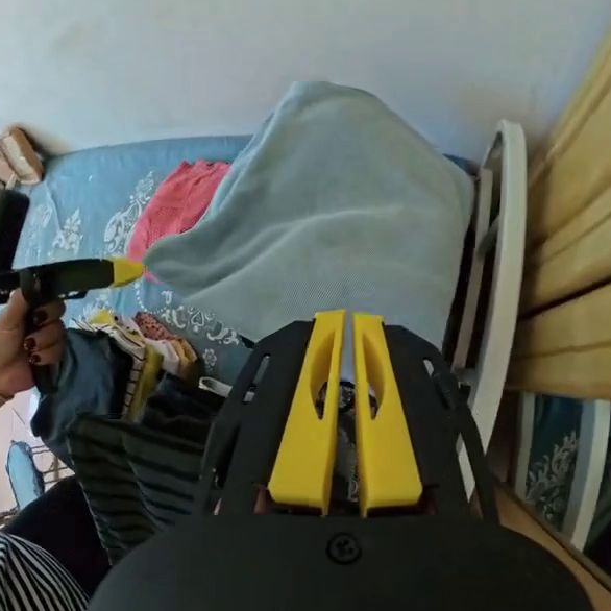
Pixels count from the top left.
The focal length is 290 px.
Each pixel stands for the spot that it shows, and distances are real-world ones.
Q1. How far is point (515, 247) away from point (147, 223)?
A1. 0.898 m or so.

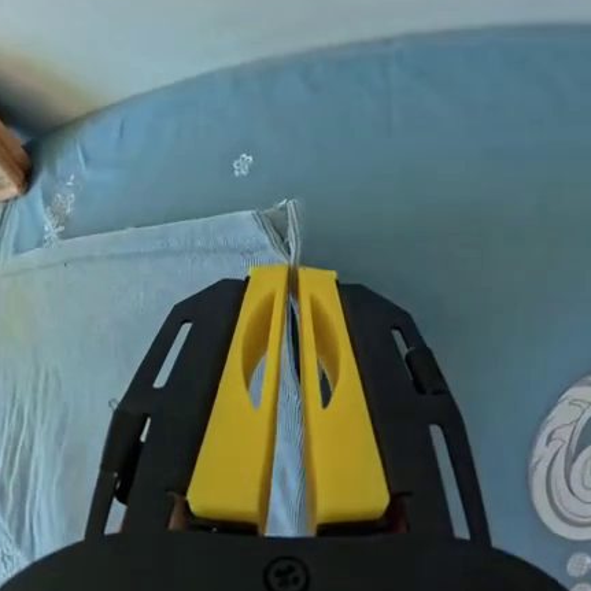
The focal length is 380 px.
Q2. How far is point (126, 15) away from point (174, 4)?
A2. 0.085 m or so.

